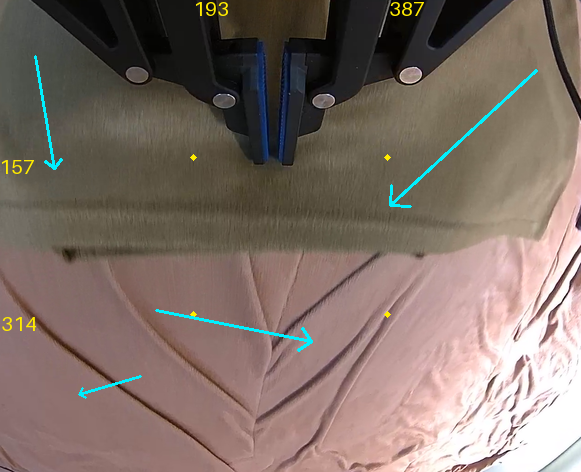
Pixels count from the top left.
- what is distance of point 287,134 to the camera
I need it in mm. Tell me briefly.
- From the lens, point 287,134 is about 92 millimeters away.
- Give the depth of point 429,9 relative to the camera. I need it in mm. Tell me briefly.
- Measured from the camera, point 429,9 is 45 millimeters away.
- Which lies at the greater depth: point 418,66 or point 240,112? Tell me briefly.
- Of point 418,66 and point 240,112, the one farther from the camera is point 240,112.
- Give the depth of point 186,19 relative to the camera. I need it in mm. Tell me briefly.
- Point 186,19 has a depth from the camera of 48 millimeters.
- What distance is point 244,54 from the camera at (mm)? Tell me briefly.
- Point 244,54 sits 65 millimeters from the camera.
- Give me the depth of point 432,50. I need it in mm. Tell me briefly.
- The depth of point 432,50 is 54 millimeters.
